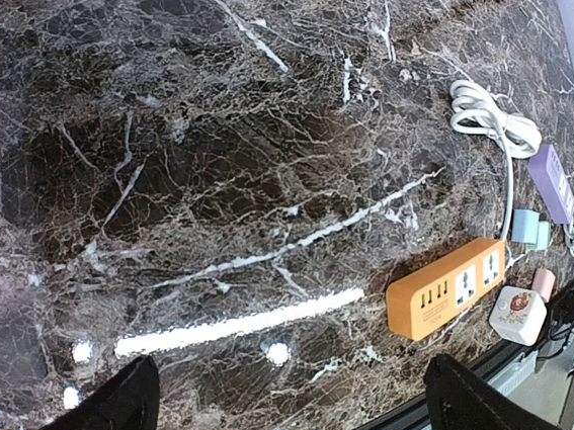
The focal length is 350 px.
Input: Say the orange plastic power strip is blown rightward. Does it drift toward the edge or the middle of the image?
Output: the edge
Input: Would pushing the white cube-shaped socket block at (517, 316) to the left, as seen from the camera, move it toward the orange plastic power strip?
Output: yes
